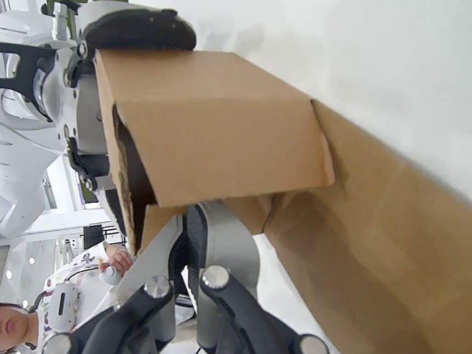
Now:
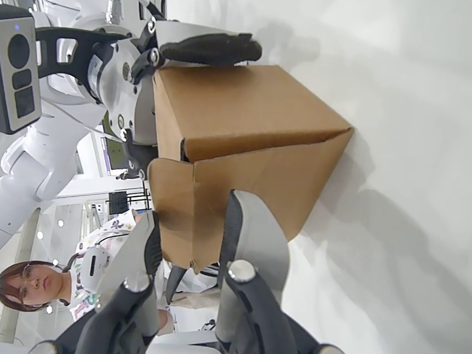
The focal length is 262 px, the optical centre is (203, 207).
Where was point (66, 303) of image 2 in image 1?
[33, 347]
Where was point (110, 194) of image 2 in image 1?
[84, 228]
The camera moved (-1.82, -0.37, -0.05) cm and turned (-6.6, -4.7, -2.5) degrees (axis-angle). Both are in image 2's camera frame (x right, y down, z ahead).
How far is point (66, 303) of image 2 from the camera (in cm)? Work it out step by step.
Same point in image 1: (33, 347)
Lens distortion: too large to triangulate
Estimated depth ~ 92.0 cm
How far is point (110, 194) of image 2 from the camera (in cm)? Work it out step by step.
Same point in image 1: (84, 228)
Lens distortion: small
Without the rotation = (84, 228) rotated by (6.6, 4.7, 2.5) degrees = (109, 193)
Shift in x = 109 - 110 = -1 px, too small to triangulate
Estimated depth ~ 501.9 cm
